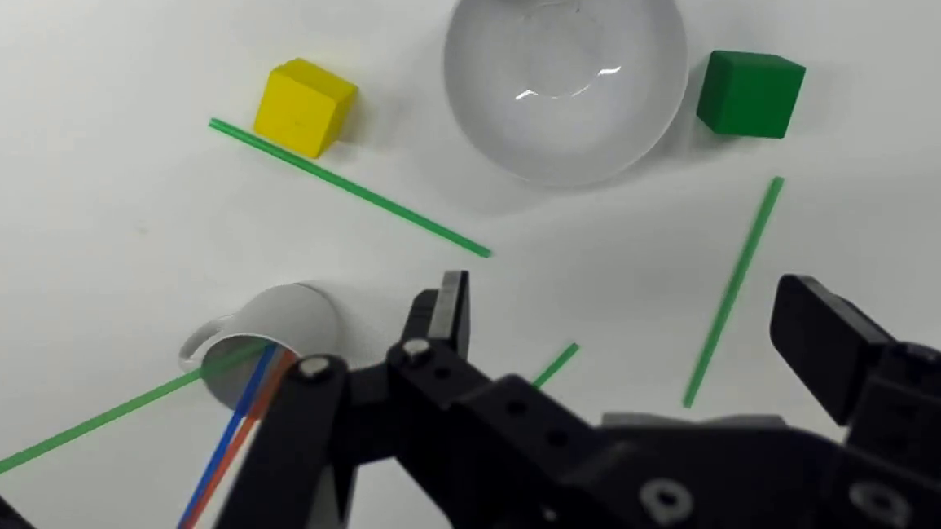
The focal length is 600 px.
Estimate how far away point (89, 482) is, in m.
0.64
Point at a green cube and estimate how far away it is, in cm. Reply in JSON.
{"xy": [750, 96], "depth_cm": 39.6}
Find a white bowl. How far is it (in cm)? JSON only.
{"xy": [562, 63], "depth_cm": 42.5}
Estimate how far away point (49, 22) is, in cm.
43.2
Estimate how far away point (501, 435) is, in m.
0.09
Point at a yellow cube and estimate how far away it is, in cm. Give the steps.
Pixel: (303, 110)
Edges: (284, 146), (321, 68)
Size in pixels = sqrt((321 - 284)^2 + (146 - 68)^2) = 86 px
Real size: about 6.3 cm
Distance = focal length * real size / size in pixels = 600 * 6.3 / 86 = 44.0 cm
